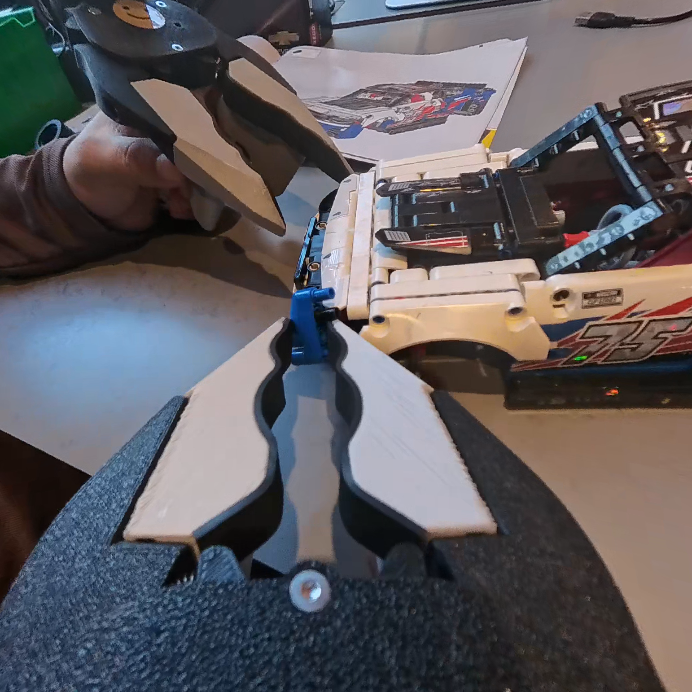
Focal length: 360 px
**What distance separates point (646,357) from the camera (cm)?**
15.0

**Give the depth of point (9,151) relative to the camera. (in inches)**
16.7

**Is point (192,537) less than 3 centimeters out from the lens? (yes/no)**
No.

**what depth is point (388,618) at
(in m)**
0.048

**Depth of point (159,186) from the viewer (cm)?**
22.2

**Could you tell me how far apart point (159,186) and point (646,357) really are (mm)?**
265

